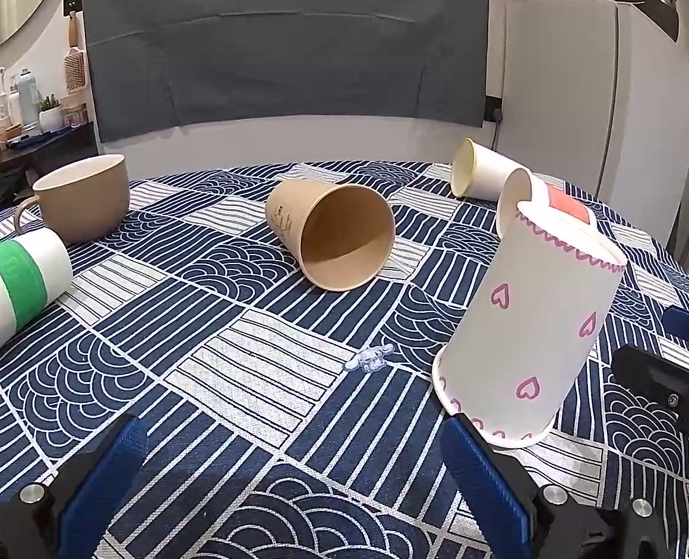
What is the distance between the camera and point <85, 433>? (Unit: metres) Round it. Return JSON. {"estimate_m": 0.13}
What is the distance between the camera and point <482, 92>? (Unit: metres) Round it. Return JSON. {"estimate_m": 1.02}
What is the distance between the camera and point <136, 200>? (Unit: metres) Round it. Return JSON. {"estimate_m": 0.38}
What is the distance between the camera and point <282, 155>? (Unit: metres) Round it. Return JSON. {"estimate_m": 0.98}
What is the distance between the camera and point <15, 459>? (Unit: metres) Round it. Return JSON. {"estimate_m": 0.10}
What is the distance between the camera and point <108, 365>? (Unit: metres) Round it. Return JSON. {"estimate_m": 0.17}
